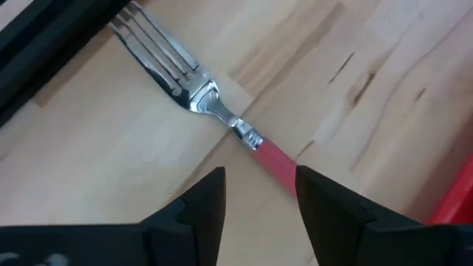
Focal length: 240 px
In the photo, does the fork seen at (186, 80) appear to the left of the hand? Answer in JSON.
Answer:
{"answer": true}
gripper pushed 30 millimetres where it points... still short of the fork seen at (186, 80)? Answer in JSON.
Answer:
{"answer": true}
